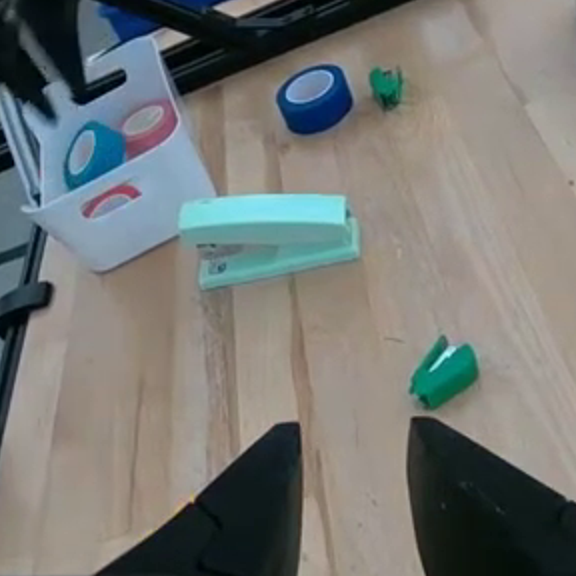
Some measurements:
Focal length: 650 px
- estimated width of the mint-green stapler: 2.2 in
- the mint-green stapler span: 4.2 in
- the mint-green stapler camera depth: 16.8 in
